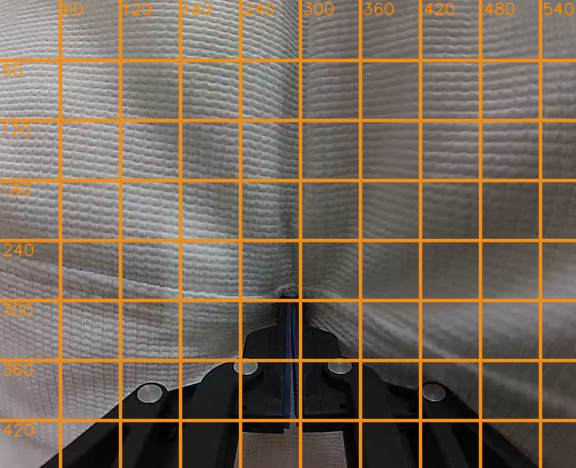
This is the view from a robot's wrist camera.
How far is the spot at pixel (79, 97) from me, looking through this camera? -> 0.072 meters
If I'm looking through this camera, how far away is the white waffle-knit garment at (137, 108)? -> 0.080 meters
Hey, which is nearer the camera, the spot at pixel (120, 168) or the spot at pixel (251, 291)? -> the spot at pixel (120, 168)
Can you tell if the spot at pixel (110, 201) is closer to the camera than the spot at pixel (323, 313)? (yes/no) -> yes
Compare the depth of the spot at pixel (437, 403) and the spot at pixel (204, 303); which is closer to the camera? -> the spot at pixel (437, 403)
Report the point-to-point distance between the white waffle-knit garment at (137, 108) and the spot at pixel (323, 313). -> 0.092 meters
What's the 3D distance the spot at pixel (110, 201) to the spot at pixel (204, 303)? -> 0.045 meters
